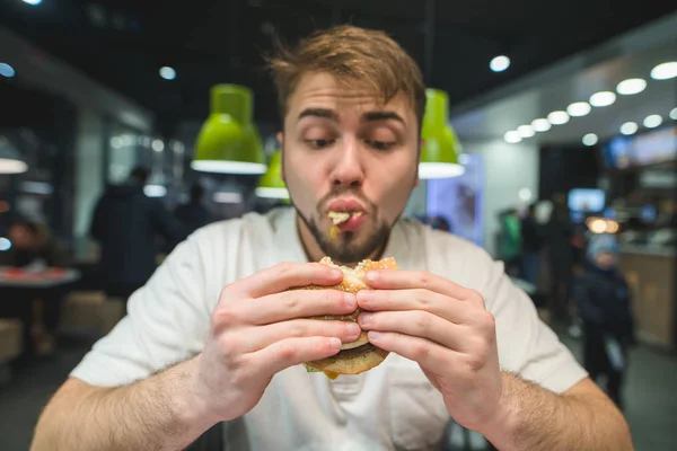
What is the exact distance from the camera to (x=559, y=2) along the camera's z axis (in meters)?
3.93

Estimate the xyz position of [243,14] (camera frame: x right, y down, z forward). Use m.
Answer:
(-1.04, -2.30, 4.61)

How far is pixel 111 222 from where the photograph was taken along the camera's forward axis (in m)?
3.99

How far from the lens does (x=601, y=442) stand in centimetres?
100

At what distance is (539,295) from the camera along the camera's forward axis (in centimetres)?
304

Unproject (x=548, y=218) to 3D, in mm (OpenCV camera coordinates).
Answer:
(2026, -71, 4082)

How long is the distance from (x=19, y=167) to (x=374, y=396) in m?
5.25

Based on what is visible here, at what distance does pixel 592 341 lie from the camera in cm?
353

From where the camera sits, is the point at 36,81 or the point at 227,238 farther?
the point at 36,81

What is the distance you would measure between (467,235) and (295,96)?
403 centimetres

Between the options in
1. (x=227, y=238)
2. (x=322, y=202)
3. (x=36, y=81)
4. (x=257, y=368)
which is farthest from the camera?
(x=36, y=81)

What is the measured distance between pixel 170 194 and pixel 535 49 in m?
6.37

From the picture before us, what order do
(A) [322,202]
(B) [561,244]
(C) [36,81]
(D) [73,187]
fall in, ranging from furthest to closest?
(D) [73,187] > (C) [36,81] > (B) [561,244] > (A) [322,202]

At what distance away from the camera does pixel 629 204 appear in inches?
289

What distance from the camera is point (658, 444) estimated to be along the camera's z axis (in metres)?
3.30

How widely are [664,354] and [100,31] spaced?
26.4 feet

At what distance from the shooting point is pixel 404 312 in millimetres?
763

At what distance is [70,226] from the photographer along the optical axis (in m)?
6.67

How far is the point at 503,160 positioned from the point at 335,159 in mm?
3522

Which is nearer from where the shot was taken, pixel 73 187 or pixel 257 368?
pixel 257 368

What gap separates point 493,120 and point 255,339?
567cm

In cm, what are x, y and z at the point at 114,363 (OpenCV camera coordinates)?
(-59, 36, 112)

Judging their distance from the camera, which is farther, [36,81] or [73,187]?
[73,187]
